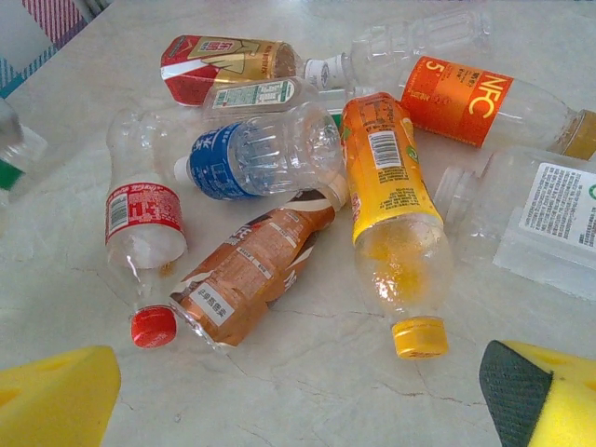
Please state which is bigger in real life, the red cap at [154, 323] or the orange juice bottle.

The orange juice bottle.

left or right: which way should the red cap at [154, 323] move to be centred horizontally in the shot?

Right.

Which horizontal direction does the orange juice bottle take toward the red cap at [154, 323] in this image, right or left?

Left.

